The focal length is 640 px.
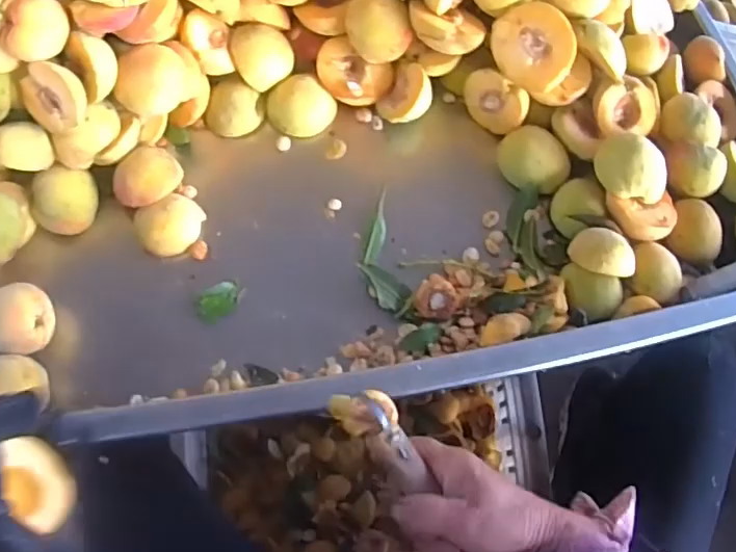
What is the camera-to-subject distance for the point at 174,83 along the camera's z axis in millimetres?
483

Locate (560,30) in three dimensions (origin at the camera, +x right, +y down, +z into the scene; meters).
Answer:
(0.167, -0.193, 0.478)

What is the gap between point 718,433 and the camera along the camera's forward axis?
44.5 centimetres

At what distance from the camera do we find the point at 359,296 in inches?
19.98

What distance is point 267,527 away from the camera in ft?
2.046

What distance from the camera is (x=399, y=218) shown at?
53.5cm

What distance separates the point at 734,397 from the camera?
0.459 metres

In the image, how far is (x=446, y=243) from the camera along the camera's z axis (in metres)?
0.525

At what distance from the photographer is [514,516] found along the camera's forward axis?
1.190 ft

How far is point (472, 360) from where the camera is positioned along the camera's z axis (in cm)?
44.7
